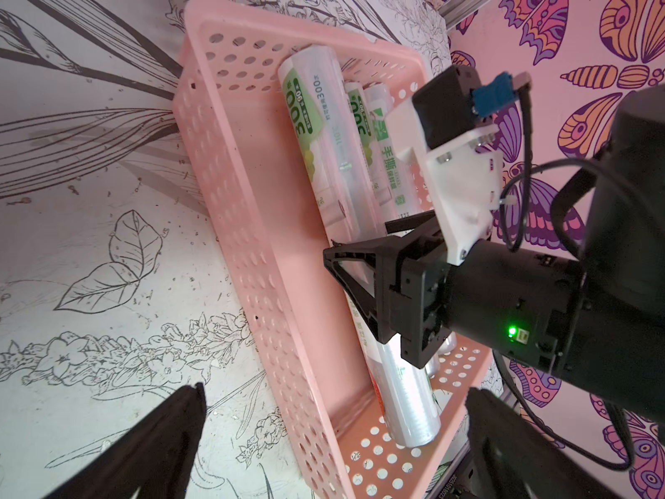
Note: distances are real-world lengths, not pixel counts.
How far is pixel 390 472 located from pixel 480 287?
17.9cm

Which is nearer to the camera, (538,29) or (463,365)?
(463,365)

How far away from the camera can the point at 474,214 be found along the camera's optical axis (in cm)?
14.6

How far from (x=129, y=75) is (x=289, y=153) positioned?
0.124 meters

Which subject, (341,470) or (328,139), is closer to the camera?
(341,470)

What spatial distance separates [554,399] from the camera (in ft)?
1.738

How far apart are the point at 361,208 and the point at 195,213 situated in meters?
0.122

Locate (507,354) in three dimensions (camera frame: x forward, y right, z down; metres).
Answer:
(0.139, 0.088, 0.049)

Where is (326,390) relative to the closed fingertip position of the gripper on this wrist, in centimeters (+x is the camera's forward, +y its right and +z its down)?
(17.1, -0.7, 7.5)

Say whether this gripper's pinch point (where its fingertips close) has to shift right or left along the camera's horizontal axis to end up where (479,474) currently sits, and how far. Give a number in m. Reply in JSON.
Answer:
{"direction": "right", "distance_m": 0.042}

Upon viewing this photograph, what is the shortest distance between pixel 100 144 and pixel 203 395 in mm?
167

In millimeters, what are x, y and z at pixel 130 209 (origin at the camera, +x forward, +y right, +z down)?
(181, -130, -24)

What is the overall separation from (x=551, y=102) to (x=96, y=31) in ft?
2.033

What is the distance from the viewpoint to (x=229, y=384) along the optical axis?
0.692ft

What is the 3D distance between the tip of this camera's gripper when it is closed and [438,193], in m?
0.097

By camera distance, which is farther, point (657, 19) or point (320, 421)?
point (657, 19)

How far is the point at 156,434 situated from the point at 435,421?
0.230 m

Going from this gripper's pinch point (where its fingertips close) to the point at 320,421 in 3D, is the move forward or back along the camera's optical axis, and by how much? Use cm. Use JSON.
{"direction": "forward", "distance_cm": 8.0}

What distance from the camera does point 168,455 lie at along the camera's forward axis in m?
0.075

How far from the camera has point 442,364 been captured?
325 millimetres

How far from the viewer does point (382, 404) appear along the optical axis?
0.786 ft

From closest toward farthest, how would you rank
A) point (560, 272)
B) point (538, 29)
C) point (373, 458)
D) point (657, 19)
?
point (560, 272) → point (373, 458) → point (657, 19) → point (538, 29)

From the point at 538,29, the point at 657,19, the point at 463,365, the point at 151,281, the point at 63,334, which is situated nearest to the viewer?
the point at 63,334

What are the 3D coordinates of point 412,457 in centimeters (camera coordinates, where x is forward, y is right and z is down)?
(23.7, 6.8, 16.4)

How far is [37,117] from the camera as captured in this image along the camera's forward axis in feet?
0.515

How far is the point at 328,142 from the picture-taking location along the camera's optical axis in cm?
20.8

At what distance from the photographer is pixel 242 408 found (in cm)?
21.5
